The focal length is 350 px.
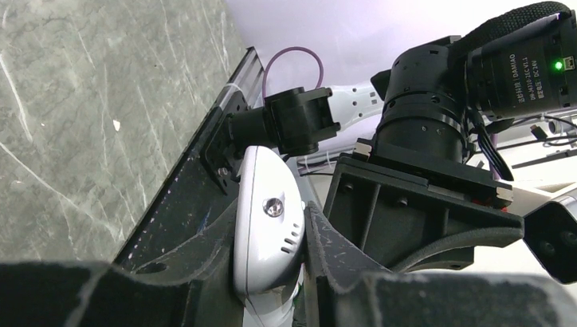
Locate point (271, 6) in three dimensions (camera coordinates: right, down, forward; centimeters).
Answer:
(-3.3, -30.1, 66.0)

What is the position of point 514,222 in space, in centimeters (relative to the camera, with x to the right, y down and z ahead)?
(11.1, 2.9, 16.6)

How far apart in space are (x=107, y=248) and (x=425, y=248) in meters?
0.23

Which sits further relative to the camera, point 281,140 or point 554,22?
point 281,140

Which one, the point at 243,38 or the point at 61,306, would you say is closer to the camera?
the point at 61,306

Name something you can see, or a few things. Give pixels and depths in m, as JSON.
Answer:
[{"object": "remote control", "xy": [268, 226], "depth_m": 0.093}]

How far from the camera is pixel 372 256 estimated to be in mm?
175

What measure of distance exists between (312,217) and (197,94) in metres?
0.37

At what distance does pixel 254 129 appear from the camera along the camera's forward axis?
0.48 metres

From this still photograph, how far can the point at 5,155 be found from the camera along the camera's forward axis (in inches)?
8.27

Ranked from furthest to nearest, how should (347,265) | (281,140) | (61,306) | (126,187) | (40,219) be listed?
(281,140)
(126,187)
(40,219)
(347,265)
(61,306)

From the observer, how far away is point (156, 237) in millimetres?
317

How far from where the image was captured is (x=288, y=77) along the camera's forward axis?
0.75 metres

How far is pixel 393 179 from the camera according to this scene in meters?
0.18

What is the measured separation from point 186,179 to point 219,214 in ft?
0.24

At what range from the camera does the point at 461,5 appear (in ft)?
2.08

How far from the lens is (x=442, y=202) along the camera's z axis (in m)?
0.17

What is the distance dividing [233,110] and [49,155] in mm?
313
